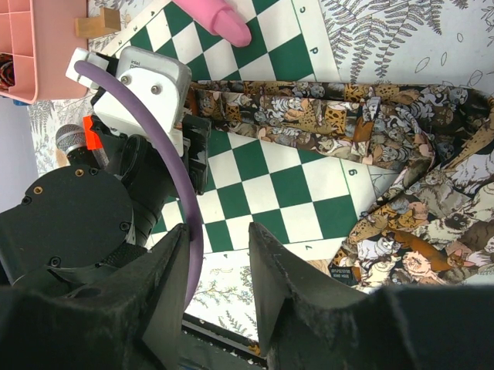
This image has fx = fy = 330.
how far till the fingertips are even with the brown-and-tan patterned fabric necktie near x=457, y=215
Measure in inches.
1.8 inches
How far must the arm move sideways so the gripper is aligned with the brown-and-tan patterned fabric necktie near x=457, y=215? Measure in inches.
right by 6.2 inches
